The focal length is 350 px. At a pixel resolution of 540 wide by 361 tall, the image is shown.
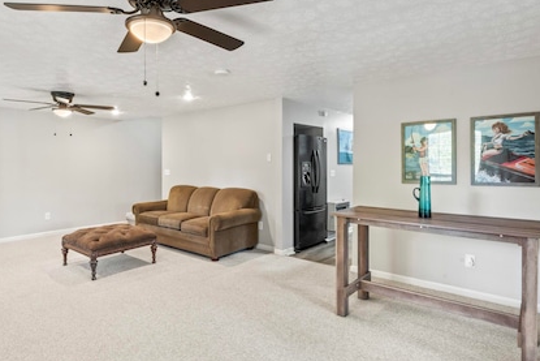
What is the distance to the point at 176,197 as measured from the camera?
6.26 m

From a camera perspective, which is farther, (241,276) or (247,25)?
(241,276)

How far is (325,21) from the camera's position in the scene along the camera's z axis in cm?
244

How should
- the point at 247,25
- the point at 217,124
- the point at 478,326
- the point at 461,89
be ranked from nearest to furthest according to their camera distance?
the point at 247,25 < the point at 478,326 < the point at 461,89 < the point at 217,124

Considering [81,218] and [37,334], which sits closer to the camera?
[37,334]

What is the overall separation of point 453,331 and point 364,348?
2.75 feet

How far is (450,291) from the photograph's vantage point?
12.8 ft

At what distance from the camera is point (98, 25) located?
7.80 feet

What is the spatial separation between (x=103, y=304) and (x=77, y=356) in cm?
92

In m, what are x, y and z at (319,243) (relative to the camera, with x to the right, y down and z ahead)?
(0.80, 1.03, 6.14)

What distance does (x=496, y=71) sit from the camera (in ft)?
11.7

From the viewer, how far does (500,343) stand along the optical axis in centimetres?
292

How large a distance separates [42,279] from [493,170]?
198 inches

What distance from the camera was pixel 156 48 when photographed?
2.96 meters

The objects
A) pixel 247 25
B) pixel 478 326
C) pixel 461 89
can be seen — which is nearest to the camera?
pixel 247 25

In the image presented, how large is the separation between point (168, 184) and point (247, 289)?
3763 mm

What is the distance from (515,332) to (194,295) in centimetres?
282

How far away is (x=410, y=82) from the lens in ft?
13.3

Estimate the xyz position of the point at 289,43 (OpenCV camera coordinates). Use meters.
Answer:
(0.15, -1.15, 2.89)

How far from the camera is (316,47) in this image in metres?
3.01

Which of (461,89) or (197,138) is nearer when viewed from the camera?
(461,89)

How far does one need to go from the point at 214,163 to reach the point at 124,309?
327 cm

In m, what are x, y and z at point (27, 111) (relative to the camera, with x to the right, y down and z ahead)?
(-4.39, -1.25, 5.99)
